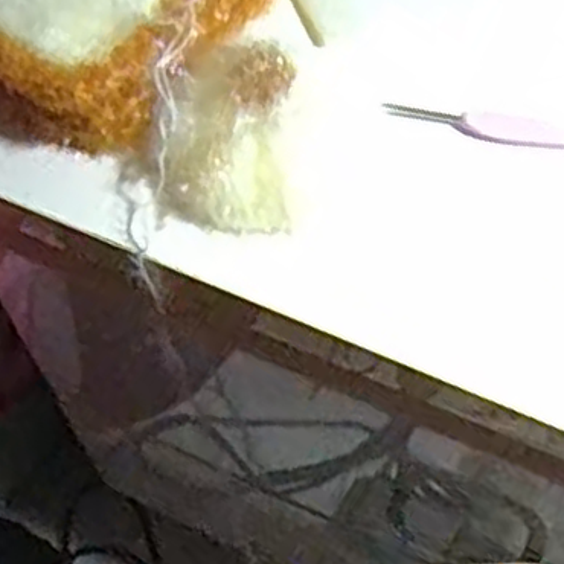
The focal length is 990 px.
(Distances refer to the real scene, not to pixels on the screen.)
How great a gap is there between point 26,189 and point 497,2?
0.697 feet

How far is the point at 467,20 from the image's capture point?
41.8 centimetres

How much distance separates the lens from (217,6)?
387 mm

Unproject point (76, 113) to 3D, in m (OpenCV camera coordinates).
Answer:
(-0.074, -0.061, 0.355)

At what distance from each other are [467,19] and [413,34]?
2.4 cm

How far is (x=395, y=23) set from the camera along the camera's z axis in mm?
414

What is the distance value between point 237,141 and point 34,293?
0.35 metres

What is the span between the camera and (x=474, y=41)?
1.362ft

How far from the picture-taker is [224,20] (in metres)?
0.39

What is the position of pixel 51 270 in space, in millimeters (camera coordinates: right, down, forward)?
(-153, -8, 654)

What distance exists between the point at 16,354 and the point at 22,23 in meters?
0.29

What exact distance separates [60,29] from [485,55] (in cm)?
17.5

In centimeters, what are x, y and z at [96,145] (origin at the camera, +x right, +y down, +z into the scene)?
(-7.2, -5.3, 38.1)

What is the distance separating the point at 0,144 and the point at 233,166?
0.341 feet

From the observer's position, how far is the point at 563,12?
1.377 ft

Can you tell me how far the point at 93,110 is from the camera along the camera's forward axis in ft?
1.16

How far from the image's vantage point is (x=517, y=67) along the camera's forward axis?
411 millimetres

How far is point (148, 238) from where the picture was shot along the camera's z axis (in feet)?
1.19
